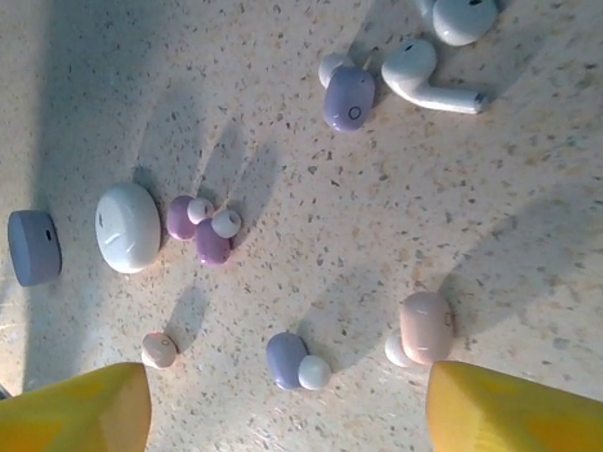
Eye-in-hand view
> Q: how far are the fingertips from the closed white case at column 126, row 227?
about 184mm
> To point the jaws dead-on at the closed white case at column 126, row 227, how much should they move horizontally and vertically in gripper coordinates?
left: 80mm, then down: 54mm
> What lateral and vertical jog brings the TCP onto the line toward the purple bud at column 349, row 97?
right: 20mm, then up: 31mm
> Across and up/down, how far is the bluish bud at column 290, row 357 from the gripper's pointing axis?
right: 2mm, then down: 65mm
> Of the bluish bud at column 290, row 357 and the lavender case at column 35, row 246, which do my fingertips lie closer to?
the bluish bud
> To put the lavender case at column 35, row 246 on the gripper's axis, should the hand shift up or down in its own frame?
down
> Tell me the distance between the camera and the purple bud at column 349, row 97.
about 160mm
